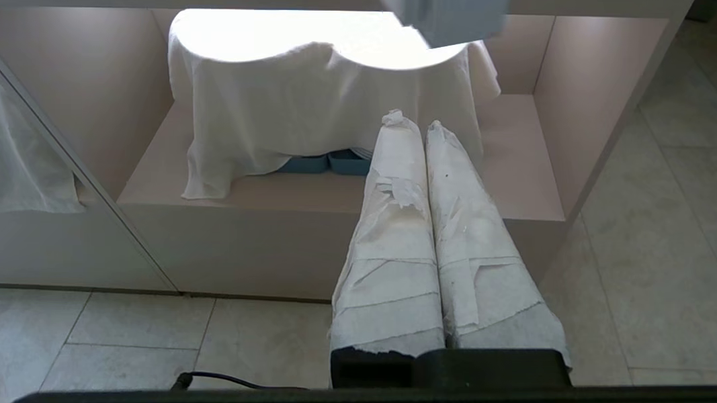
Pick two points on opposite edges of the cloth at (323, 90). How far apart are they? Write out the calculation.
Actual size ~ 51.8 cm
Edges: (189, 105), (495, 71)
Size in pixels = sqrt((495 - 189)**2 + (105 - 71)**2) = 308 px
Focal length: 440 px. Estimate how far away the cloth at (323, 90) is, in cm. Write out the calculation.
Depth = focal length * actual size / size in pixels = 440 * 51.8 / 308 = 74.0 cm
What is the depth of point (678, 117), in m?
1.486
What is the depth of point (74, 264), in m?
0.984
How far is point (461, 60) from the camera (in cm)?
67.7
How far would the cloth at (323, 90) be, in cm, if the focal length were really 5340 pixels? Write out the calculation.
Depth = focal length * actual size / size in pixels = 5340 * 51.8 / 308 = 898.1 cm
